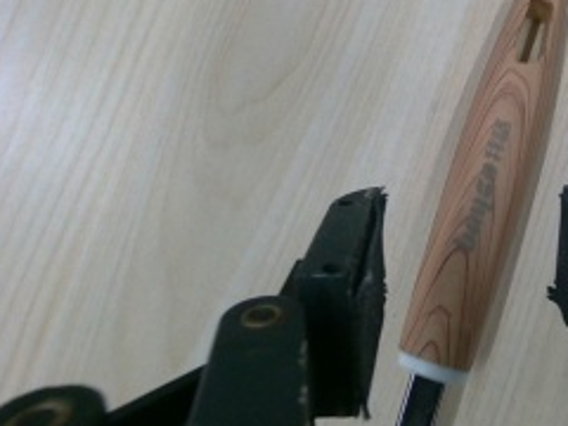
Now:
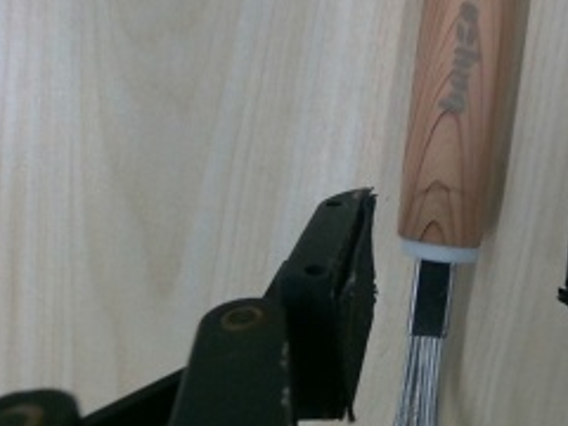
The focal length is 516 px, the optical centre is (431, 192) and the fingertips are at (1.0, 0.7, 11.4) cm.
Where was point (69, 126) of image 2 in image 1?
[136, 203]
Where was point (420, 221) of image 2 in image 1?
[420, 338]
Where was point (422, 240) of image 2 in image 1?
[419, 355]
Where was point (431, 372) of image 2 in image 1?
out of view
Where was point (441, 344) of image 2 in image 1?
out of view
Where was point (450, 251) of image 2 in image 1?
[443, 370]
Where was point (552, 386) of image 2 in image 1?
out of view
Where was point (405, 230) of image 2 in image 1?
[406, 345]
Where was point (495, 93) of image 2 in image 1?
[502, 240]
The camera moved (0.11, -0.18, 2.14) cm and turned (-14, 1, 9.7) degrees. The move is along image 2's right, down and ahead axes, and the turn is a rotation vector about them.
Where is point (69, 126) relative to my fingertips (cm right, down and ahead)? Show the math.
Same point in image 1: (136, 203)
Lens distortion: small
With the camera's turn undone = (136, 203) rotated by (14, -1, -9.7) degrees = (115, 127)
Disparity in x = 115 − 69 = 46 px
Pixels from centre = 115 − 431 = -316 px
Depth = (focal length × move right − pixels from centre × move ahead) ÷ disparity = (516 × 0.11 − (-316) × 2.14) ÷ 46 = (56.76 − (-676.24)) ÷ 46 = 733 ÷ 46 = 15.9 cm
Right of the camera = (x − centre x) × depth ÷ focal length = (69 − 431) × 15.9 ÷ 516 = -11.2 cm
Down from the camera = (y − centre y) × depth ÷ focal length = (126 − 192) × 15.9 ÷ 516 = -2.0 cm
From the fingertips = (right, down, depth) − fingertips = (-11.2, -2.0, 15.9) − (1.0, 0.7, 11.4) = (-12.2, -2.7, 4.5) cm
Between the fingers? no
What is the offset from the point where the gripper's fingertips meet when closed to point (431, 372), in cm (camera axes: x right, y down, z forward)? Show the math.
Same point in image 1: out of view, so can't triangulate
Depth ≈ 13.9 cm
Right of the camera = (x − centre x) × depth ÷ focal length = (431 − 431) × 13.9 ÷ 516 = 0.0 cm
Down from the camera = (y − centre y) × depth ÷ focal length = (372 − 192) × 13.9 ÷ 516 = 4.8 cm
From the fingertips = (right, down, depth) − fingertips = (0.0, 4.8, 13.9) − (1.0, 0.7, 11.4) = (-1.0, 4.1, 2.5) cm
Between the fingers? no
